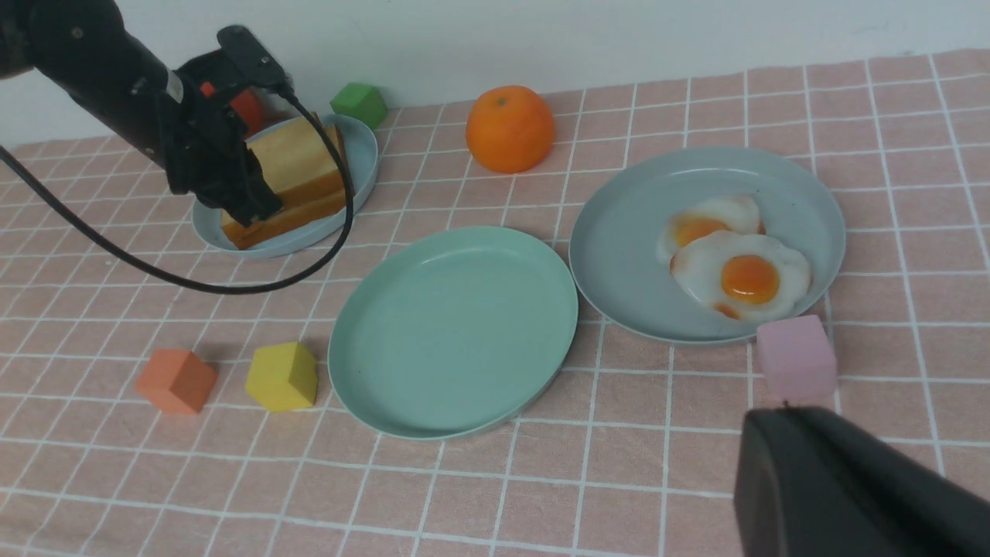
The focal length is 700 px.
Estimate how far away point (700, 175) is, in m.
0.551
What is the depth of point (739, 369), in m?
0.442
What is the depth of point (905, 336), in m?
0.427
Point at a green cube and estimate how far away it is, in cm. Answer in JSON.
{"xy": [360, 103], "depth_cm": 69.3}
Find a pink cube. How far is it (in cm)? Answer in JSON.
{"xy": [797, 360], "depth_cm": 39.8}
